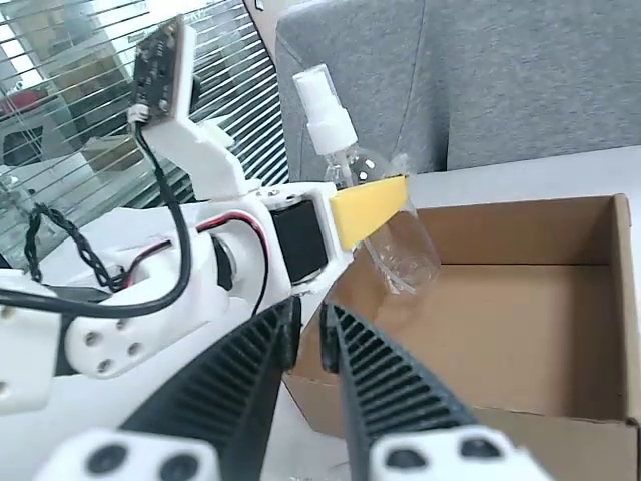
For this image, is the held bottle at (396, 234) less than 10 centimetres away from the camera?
no

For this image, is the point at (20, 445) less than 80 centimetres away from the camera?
yes

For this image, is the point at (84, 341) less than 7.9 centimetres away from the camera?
no

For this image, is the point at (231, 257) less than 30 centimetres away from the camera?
yes

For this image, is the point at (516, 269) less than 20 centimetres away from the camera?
no

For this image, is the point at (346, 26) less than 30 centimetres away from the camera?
no

